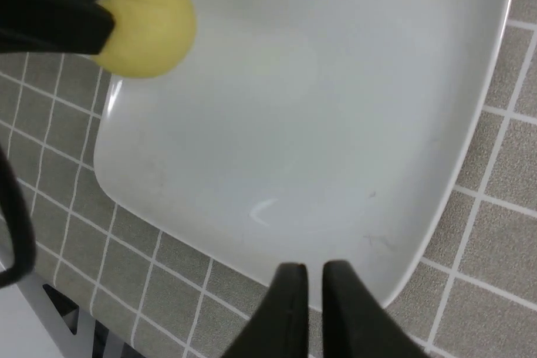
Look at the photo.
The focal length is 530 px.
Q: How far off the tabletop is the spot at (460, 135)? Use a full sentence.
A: The spot at (460, 135) is 1.6 centimeters above the tabletop.
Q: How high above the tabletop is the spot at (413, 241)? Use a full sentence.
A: Relative to the tabletop, the height of the spot at (413, 241) is 2.0 centimeters.
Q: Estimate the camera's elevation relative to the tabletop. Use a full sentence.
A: The lens's height over the tabletop is 26.6 centimeters.
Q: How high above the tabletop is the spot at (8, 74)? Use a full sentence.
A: The spot at (8, 74) is 0.0 centimeters above the tabletop.
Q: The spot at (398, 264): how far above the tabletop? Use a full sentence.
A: Relative to the tabletop, the height of the spot at (398, 264) is 2.1 centimeters.
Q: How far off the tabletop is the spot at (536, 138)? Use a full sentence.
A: Relative to the tabletop, the height of the spot at (536, 138) is 0.0 centimeters.
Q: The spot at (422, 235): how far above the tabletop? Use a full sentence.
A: The spot at (422, 235) is 2.2 centimeters above the tabletop.
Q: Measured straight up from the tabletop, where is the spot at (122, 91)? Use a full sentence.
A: The spot at (122, 91) is 1.6 centimeters above the tabletop.
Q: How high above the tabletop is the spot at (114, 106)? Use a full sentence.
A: Relative to the tabletop, the height of the spot at (114, 106) is 1.9 centimeters.
